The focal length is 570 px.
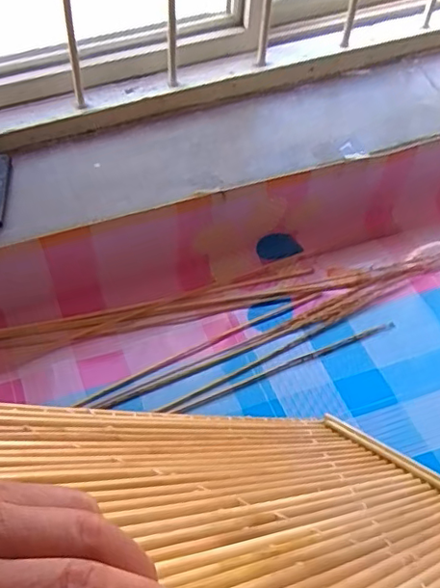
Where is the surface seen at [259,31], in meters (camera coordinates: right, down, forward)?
(0.060, -0.441, 1.091)

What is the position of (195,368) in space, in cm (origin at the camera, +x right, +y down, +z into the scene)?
(-4.1, 12.2, 90.0)

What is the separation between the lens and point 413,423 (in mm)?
848

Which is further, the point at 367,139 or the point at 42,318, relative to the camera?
the point at 367,139

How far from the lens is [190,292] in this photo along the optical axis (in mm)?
990

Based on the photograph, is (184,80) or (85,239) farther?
(184,80)

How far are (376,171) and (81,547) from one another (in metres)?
0.975

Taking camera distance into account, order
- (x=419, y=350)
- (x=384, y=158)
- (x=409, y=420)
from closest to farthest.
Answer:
(x=409, y=420) → (x=419, y=350) → (x=384, y=158)

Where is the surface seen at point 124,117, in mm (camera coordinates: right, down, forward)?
(-174, -303, 1062)

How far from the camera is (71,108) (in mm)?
1047

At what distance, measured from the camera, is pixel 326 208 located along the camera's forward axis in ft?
3.425

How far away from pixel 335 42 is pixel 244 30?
0.549 feet

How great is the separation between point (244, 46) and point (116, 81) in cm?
23.5

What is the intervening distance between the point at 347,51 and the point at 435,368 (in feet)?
1.989

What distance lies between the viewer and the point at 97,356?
0.922 metres

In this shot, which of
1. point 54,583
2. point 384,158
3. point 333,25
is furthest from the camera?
point 333,25

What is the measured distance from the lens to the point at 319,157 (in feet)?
3.303

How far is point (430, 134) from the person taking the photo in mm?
1064

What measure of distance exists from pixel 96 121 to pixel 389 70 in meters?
0.546

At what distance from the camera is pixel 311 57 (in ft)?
3.778

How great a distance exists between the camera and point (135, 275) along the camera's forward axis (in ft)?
3.193

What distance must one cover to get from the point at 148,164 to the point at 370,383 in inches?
19.71
